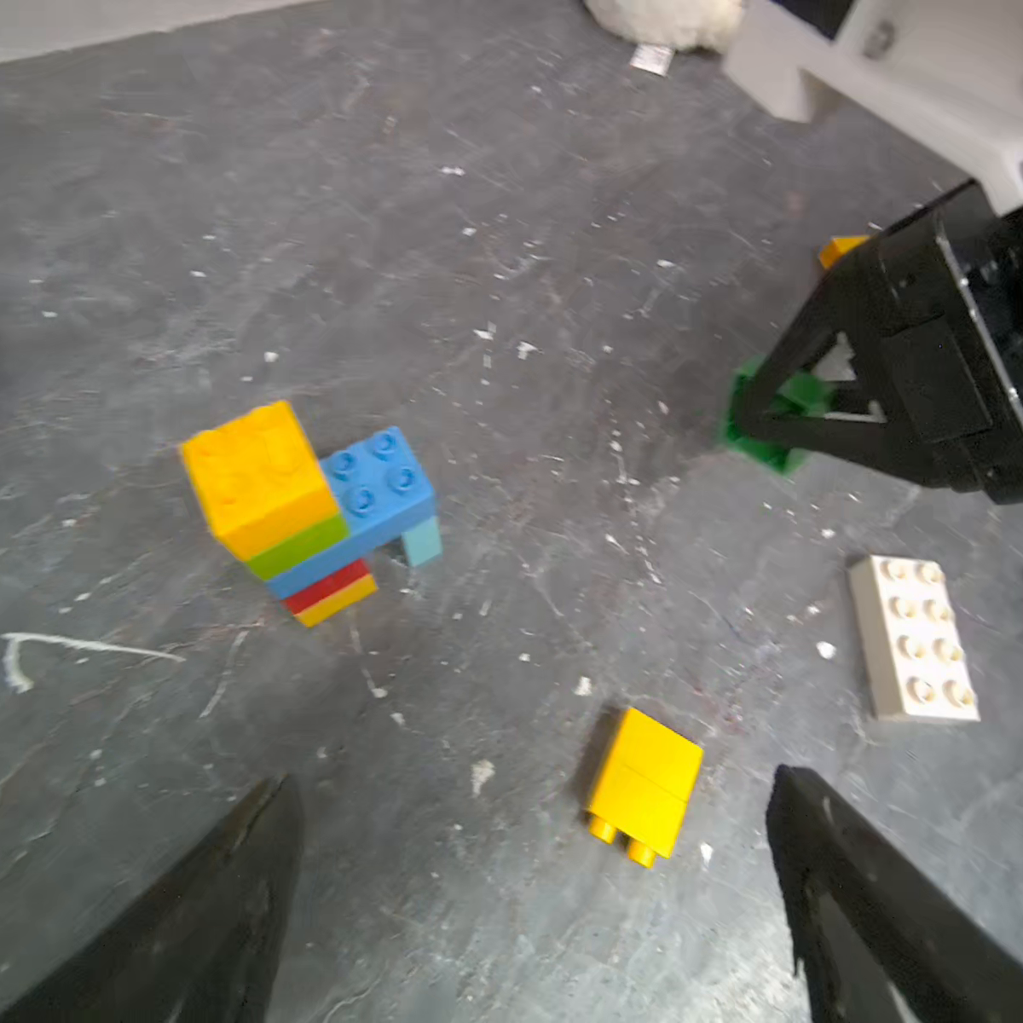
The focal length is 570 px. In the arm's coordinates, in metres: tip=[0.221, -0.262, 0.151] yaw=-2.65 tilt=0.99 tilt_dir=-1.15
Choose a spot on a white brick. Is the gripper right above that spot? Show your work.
White brick: pixel (915, 652)
Spot straight below the gripper: (498, 827)
Offset right in the image: about 0.171 m
Offset up in the image: about 0.059 m
Image right, in the arm's axes = (cos(yaw), sin(yaw)) = (cos(-2.65), sin(-2.65)) = (-0.882, -0.472)
Image up, in the arm's axes = (-sin(yaw), cos(yaw)) = (0.472, -0.882)
Move = offset right * image right + offset up * image up = 0.171 * (-0.882, -0.472) + 0.059 * (0.472, -0.882) = (-0.123, -0.133) m
Goal = tip + move = (0.221, -0.262) + (-0.123, -0.133) = (0.098, -0.395) m
Length of the move = sqrt((-0.123)^2 + (-0.133)^2) = 0.181 m
Lined up (within 0.02 m)? 0.181 >= 0.02, so no
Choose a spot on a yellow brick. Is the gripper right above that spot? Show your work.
Yellow brick: pixel (645, 783)
Spot straight below the gripper: (498, 827)
Offset right in the image: about 0.054 m
Offset up in the image: about 0.013 m
Image right, in the arm's axes = (cos(yaw), sin(yaw)) = (cos(-2.65), sin(-2.65)) = (-0.882, -0.472)
Image up, in the arm's axes = (-sin(yaw), cos(yaw)) = (0.472, -0.882)
Move = offset right * image right + offset up * image up = 0.054 * (-0.882, -0.472) + 0.013 * (0.472, -0.882) = (-0.041, -0.037) m
Goal = tip + move = (0.221, -0.262) + (-0.041, -0.037) = (0.180, -0.299) m
Length of the move = sqrt((-0.041)^2 + (-0.037)^2) = 0.055 m
Lined up (within 0.02 m)? 0.055 >= 0.02, so no
